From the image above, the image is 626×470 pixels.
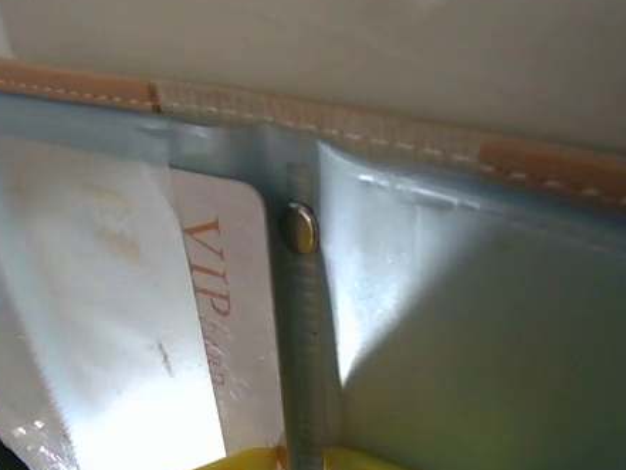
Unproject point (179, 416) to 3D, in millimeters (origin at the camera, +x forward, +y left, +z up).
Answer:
(107, 26, -36)

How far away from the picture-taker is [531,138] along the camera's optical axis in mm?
51

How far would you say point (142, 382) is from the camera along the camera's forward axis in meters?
0.111

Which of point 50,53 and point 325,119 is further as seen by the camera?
point 50,53

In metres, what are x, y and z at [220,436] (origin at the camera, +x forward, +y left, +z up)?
(0.100, 0.017, -0.037)

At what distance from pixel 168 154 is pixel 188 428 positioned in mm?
59

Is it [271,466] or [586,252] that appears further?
[271,466]

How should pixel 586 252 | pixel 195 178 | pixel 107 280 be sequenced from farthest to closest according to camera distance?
pixel 107 280
pixel 195 178
pixel 586 252

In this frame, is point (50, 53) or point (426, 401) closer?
point (426, 401)

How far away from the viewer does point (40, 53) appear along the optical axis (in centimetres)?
9.3

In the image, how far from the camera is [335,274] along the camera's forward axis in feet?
0.229

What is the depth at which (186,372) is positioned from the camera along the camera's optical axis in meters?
0.097

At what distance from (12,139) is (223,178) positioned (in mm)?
52

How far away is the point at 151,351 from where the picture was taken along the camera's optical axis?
10.2 cm

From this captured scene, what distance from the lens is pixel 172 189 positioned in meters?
0.077

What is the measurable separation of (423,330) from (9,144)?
82mm

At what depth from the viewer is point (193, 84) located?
0.239 ft

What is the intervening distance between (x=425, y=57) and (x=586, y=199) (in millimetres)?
19

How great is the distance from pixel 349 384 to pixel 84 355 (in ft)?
0.242

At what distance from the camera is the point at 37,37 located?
0.301ft

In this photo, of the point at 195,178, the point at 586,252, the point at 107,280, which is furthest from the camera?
the point at 107,280

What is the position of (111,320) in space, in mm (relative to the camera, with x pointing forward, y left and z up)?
(107, 39, -17)

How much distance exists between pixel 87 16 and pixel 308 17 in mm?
40
